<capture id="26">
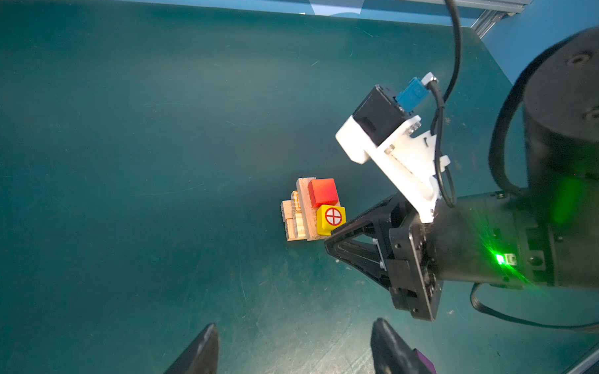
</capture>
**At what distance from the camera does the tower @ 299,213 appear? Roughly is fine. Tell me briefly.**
Roughly 28 centimetres from the viewpoint.

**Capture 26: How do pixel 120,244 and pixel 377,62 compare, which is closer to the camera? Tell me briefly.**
The closer one is pixel 120,244.

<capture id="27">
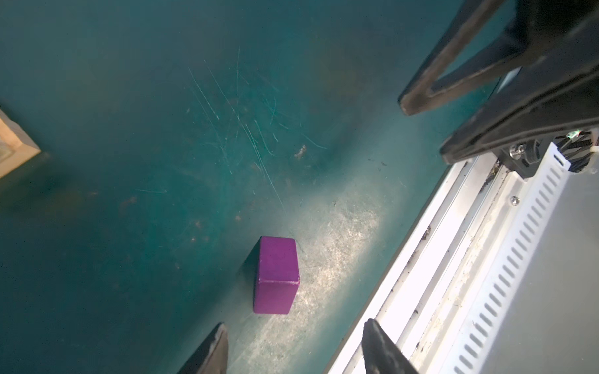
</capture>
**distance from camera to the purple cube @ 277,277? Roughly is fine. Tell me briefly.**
Its depth is about 15 centimetres.

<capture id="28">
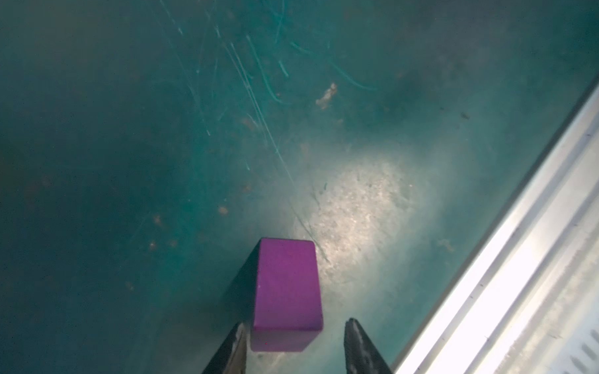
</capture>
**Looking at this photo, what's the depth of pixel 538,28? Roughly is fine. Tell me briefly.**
The camera is 14 centimetres from pixel 538,28.

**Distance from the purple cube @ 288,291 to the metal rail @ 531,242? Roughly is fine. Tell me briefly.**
16 centimetres

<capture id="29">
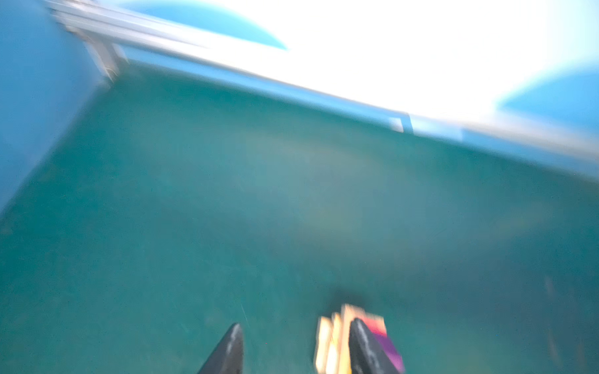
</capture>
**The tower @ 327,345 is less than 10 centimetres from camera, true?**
No

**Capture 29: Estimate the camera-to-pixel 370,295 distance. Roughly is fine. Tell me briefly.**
Approximately 31 centimetres.

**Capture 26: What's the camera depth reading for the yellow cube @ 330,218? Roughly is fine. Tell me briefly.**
Maybe 25 centimetres.

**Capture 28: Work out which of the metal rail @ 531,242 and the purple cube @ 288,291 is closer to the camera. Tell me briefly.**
The purple cube, it seems.

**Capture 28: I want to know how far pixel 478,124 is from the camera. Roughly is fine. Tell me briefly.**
It's roughly 14 centimetres from the lens.

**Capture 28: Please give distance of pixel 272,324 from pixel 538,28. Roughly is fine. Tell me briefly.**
approx 21 centimetres

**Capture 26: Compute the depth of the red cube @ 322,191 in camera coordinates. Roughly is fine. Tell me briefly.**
It's 26 centimetres away.

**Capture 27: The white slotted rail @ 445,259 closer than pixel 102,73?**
No

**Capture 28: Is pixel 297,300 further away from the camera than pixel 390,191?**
No

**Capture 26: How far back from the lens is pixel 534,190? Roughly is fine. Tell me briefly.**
Pixel 534,190 sits about 11 centimetres away.

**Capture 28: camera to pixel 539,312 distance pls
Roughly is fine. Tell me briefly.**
I'd say 14 centimetres.

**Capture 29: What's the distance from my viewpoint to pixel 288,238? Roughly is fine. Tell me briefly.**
About 33 centimetres.

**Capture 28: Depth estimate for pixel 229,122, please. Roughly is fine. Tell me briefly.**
It's roughly 11 centimetres from the lens.

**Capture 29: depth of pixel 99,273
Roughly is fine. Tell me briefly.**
I'd say 26 centimetres.

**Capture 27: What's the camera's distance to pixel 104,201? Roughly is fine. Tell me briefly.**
Roughly 16 centimetres.

